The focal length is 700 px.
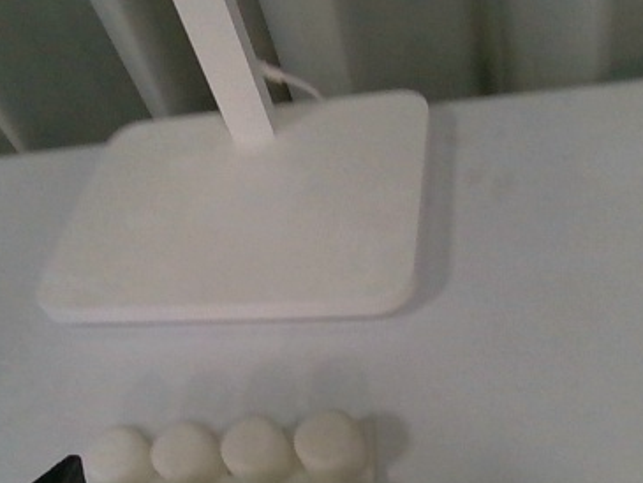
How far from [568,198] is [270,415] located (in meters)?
0.185

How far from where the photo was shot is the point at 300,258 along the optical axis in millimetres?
357

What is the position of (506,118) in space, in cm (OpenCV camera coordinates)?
(10.7, -7.0, 41.8)

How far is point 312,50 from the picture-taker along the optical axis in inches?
18.51

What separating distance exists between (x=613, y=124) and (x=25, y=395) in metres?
0.349

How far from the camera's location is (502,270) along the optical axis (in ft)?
1.114

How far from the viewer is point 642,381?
28.2 centimetres

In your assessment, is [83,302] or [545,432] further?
[83,302]

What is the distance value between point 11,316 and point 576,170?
329 millimetres

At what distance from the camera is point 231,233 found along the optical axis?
15.18 inches

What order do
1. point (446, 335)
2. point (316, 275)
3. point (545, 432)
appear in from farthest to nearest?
point (316, 275) → point (446, 335) → point (545, 432)

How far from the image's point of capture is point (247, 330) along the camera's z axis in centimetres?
35.3

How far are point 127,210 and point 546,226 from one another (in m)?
0.239

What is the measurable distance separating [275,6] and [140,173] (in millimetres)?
134

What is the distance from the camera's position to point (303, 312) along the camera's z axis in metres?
0.341

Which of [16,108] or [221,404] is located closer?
[221,404]

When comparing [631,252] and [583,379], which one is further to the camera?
[631,252]

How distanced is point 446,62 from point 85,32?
262mm

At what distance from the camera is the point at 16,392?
0.365 metres

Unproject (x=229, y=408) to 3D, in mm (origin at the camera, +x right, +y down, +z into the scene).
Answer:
(-43, 78, 322)

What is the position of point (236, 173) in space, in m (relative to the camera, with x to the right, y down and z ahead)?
(-0.050, -0.039, 0.422)

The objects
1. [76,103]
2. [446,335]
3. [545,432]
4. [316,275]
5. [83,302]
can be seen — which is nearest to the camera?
[545,432]

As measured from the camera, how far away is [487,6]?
46.8 cm
